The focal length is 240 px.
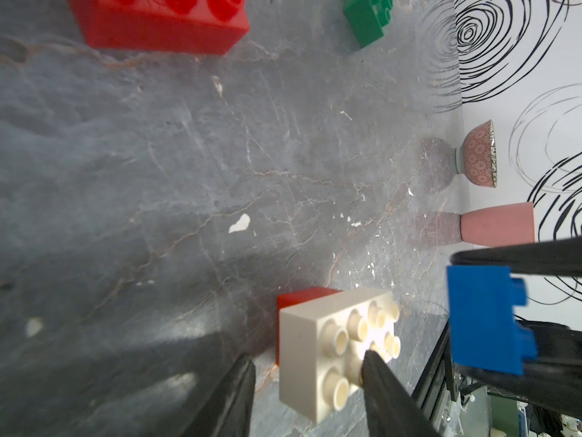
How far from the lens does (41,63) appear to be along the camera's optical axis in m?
0.07

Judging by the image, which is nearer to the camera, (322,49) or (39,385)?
(39,385)

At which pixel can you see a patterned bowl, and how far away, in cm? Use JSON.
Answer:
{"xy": [478, 158], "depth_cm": 40.8}

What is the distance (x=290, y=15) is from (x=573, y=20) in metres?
0.69

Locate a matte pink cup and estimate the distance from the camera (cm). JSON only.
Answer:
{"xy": [496, 222], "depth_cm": 41.0}

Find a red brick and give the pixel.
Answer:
(302, 297)

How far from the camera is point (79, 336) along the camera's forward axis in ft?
0.23

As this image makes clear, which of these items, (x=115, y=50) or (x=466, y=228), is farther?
(x=466, y=228)

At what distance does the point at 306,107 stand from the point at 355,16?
0.10m

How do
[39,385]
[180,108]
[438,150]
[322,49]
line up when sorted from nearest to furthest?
[39,385], [180,108], [322,49], [438,150]

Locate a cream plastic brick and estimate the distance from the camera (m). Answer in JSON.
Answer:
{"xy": [319, 339], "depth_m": 0.081}

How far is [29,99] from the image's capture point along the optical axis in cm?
6.6

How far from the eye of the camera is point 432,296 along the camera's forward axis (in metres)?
0.30

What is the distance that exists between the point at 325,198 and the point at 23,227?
12.4cm

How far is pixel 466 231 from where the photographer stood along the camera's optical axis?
0.45 metres

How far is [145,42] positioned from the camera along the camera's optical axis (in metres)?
0.08

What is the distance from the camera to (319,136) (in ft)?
0.49

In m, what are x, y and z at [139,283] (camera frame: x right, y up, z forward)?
(-0.047, -0.019, 0.080)

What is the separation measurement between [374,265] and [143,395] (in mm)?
161

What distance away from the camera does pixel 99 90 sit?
76mm

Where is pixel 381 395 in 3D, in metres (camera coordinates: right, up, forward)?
(0.027, -0.049, 0.070)
